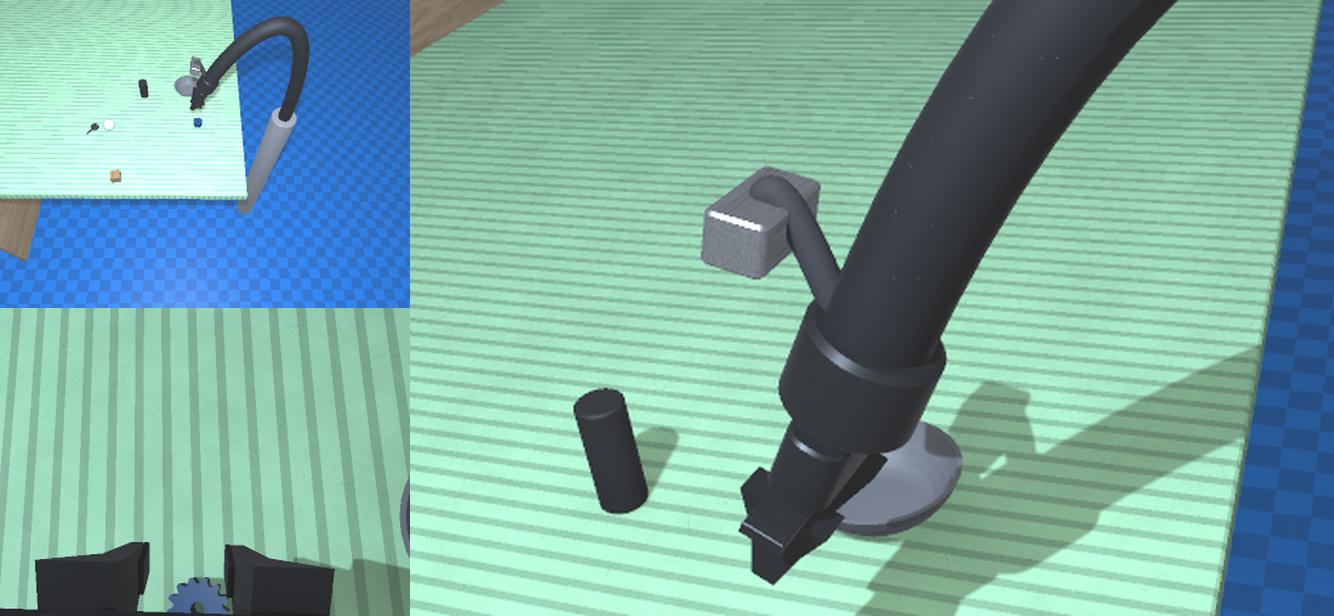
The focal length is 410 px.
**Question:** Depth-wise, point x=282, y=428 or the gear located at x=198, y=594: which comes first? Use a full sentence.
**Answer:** Of the gear located at x=198, y=594 and point x=282, y=428, the one nearer the lens is the gear located at x=198, y=594.

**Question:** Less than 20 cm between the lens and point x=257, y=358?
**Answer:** no

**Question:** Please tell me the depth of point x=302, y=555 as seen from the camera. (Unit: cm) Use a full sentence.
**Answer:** The camera sees point x=302, y=555 at a depth of 23 cm.

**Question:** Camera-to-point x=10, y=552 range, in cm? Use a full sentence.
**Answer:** The z-distance from the camera to point x=10, y=552 is 25 cm.

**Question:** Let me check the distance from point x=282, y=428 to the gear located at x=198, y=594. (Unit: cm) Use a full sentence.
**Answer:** From point x=282, y=428 to the gear located at x=198, y=594 it is 11 cm.

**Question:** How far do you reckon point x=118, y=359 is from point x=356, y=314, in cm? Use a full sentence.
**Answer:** The 3D distance between point x=118, y=359 and point x=356, y=314 comes to 16 cm.

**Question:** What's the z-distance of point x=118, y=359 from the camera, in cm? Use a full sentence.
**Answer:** The depth of point x=118, y=359 is 28 cm.

